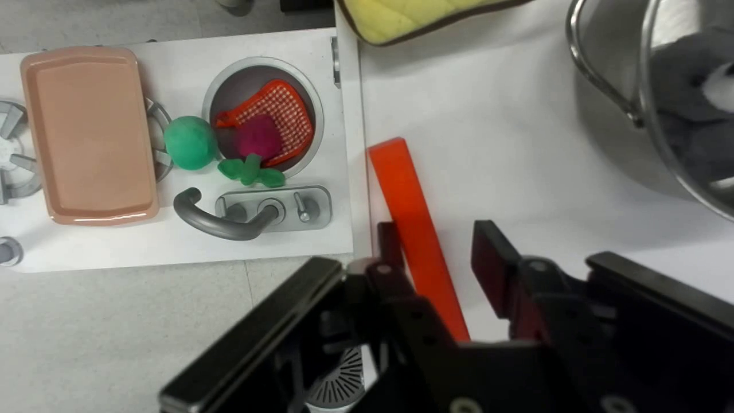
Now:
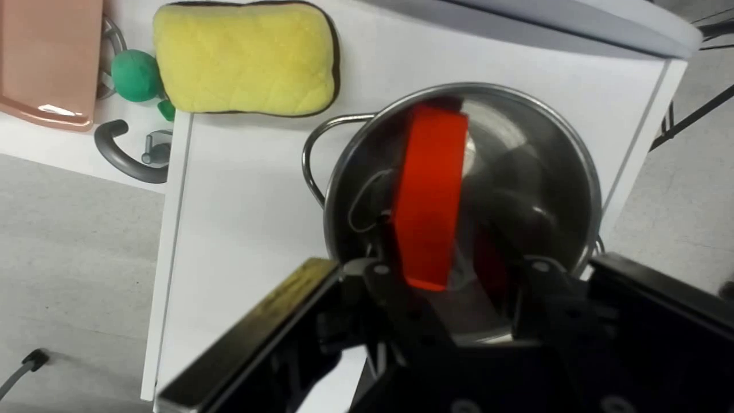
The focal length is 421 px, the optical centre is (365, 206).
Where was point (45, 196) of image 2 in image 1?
[109, 315]
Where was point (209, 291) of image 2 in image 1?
hidden
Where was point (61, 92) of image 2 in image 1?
[118, 185]
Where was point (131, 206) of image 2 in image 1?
[195, 299]
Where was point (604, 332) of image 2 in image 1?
on the gripper
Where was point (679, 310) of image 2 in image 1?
on the gripper
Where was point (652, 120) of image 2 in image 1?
out of view
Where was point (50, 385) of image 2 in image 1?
out of view
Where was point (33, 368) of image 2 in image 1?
out of view
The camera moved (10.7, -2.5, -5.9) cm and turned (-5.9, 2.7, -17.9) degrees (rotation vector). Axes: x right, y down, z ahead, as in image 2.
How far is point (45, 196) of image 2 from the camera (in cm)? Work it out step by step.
Same point in image 1: (109, 315)
Lens distortion: small
Without the rotation = (109, 315) rotated by (5.9, -2.7, 17.9) degrees = (69, 185)
Shift in x = 69 - 45 = 24 px
Pixels from centre = 69 - 365 = -296 px
Depth = (focal length * move right - pixels from centre * move ahead) / shift = (421 * 10.7 - (-296) * (-5.9)) / 24 = (4504.7 - 1746.4) / 24 = 2758.3 / 24 = 114.9 cm
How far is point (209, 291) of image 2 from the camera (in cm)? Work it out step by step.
Same point in image 1: hidden, so can't triangulate
Depth by eye: about 26.6 cm
